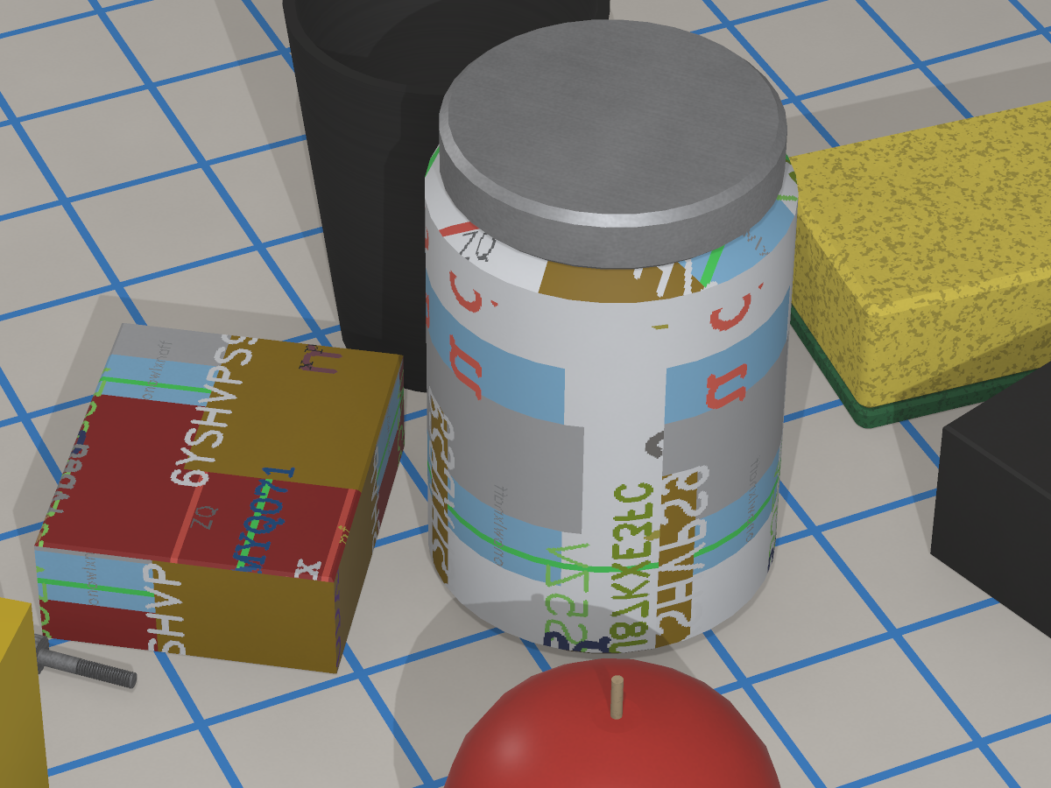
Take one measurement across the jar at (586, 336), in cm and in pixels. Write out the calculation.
Actual size ≈ 8.2 cm
Edges: (426, 336), (788, 336)
Size in pixels = 788 - 426 = 362 px
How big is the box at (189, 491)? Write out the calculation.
Actual size ≈ 7.9 cm
Edges: (61, 475), (383, 516)
Size in pixels = sqrt((383 - 61)^2 + (516 - 475)^2) = 325 px
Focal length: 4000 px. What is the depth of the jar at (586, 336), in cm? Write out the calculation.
Distance = focal length * actual size / size in pixels = 4000 * 8.2 / 362 = 90.6 cm
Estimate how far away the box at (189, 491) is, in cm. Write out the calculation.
Distance = focal length * actual size / size in pixels = 4000 * 7.9 / 325 = 97.2 cm
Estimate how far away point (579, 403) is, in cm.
88.1
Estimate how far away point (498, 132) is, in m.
0.875
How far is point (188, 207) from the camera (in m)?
1.067
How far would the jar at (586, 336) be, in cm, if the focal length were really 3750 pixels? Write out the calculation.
Distance = focal length * actual size / size in pixels = 3750 * 8.2 / 362 = 84.9 cm
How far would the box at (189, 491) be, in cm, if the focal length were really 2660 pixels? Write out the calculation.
Distance = focal length * actual size / size in pixels = 2660 * 7.9 / 325 = 64.7 cm
